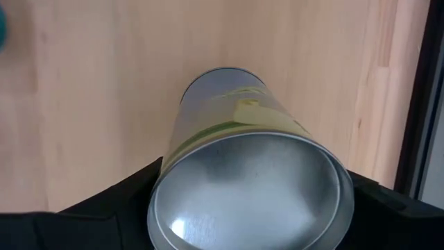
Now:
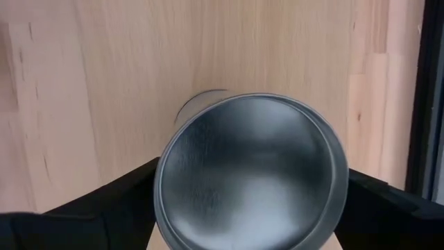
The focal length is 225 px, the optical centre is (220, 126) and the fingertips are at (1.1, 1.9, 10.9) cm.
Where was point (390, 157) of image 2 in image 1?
[384, 158]
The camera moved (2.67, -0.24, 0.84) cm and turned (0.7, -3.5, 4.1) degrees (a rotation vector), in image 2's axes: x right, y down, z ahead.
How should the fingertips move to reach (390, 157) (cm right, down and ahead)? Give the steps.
In image 1: (384, 158)
Lens distortion: small
Without the rotation = (384, 158) rotated by (-0.7, 3.5, -4.1) degrees = (408, 150)
Disparity in x = 408 - 390 = 18 px
Pixels from centre = 408 - 220 = 188 px
Depth = (focal length * move right - pixels from centre * move ahead) / disparity = (225 * 2.67 - 188 * 0.84) / 18 = (600.75 - 157.92) / 18 = 442.83 / 18 = 24.6 cm
Right of the camera ~ 18.9 cm
Down from the camera ~ 3.4 cm
Offset = (right, down, depth) - fingertips = (18.9, 3.4, 24.6) - (1.1, 1.9, 10.9) = (17.8, 1.5, 13.7) cm
Would closing now pinch that exact spot? no
